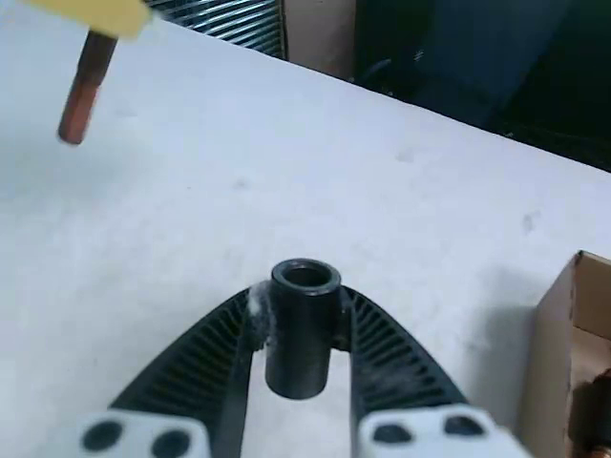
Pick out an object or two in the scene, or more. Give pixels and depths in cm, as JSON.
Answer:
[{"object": "black sleeve", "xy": [303, 330], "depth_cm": 11.6}]

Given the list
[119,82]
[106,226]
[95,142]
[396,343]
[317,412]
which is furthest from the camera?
[119,82]

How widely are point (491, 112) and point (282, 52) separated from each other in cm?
106.3

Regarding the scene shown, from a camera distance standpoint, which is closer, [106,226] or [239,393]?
[239,393]

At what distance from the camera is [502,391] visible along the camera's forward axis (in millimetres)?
224

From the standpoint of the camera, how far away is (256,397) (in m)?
0.21

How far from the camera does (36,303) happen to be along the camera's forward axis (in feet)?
0.74

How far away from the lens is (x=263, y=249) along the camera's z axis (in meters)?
0.28

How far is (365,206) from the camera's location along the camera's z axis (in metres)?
0.33

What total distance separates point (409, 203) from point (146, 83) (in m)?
0.28

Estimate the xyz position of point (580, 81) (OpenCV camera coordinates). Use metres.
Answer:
(0.320, -0.178, 0.517)

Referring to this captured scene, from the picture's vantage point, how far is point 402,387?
0.09 meters

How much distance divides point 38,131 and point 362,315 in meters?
0.33

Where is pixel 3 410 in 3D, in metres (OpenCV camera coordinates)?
(-0.135, 0.079, 0.186)

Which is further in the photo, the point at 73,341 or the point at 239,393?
the point at 73,341

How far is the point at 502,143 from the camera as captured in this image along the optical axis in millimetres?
427

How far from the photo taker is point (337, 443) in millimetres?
196

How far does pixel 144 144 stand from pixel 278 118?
0.405 ft
